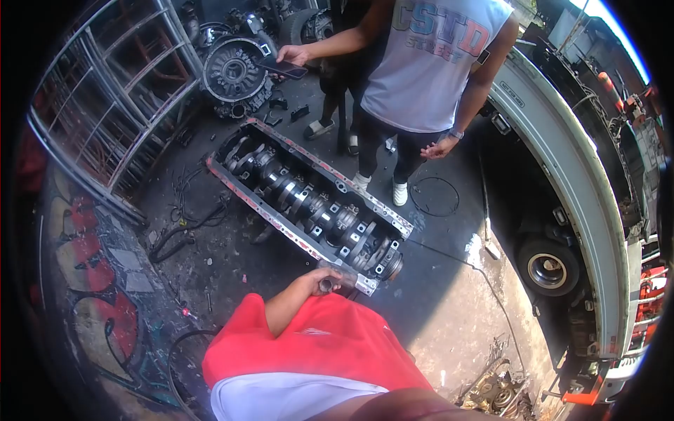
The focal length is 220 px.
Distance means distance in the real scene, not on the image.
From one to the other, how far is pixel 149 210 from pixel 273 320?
1.699m

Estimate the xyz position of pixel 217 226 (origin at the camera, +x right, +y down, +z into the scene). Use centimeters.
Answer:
(-87.6, 9.2, 131.8)

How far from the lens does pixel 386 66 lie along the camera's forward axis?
1.929 feet

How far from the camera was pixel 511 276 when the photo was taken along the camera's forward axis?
57.92 inches

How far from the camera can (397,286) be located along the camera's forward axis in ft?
4.555

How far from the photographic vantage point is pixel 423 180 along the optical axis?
1607 mm

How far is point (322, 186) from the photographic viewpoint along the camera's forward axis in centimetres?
105.3

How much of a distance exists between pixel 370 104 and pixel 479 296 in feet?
5.308

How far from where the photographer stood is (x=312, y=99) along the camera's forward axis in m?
1.709

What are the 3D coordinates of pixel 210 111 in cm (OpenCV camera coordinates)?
(-117.0, -89.6, 148.6)

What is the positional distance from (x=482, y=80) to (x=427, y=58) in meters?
0.206

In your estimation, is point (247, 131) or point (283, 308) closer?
point (283, 308)

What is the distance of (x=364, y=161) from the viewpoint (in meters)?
1.409

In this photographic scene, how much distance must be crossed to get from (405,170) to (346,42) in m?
0.832

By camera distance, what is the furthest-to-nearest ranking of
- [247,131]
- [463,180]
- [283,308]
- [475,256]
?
1. [463,180]
2. [475,256]
3. [247,131]
4. [283,308]

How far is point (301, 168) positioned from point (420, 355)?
1.496 metres

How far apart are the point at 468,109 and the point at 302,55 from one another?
0.581 metres

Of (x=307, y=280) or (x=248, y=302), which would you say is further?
(x=307, y=280)

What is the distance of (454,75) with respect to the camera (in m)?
0.495

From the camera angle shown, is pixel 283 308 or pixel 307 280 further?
pixel 307 280

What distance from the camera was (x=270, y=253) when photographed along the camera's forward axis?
4.372 feet

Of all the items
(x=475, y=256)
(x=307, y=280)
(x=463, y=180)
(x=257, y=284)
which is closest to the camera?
(x=307, y=280)

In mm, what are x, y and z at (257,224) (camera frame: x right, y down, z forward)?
(-580, 76, 1379)
